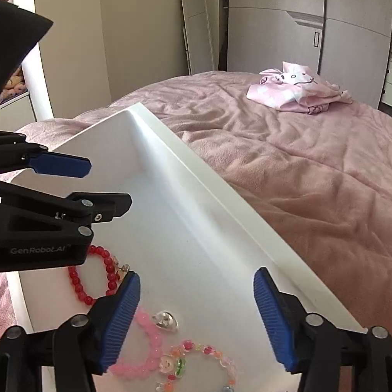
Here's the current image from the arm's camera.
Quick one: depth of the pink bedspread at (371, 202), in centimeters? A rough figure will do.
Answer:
Approx. 30 cm
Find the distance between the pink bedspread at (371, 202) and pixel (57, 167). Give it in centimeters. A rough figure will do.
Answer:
Approx. 42 cm
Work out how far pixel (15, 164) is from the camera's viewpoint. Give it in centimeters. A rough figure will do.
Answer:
Approx. 13 cm
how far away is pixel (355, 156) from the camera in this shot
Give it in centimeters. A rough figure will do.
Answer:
Approx. 47 cm
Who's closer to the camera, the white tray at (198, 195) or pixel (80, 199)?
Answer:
Pixel (80, 199)
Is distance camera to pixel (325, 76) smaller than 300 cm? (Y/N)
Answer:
Y
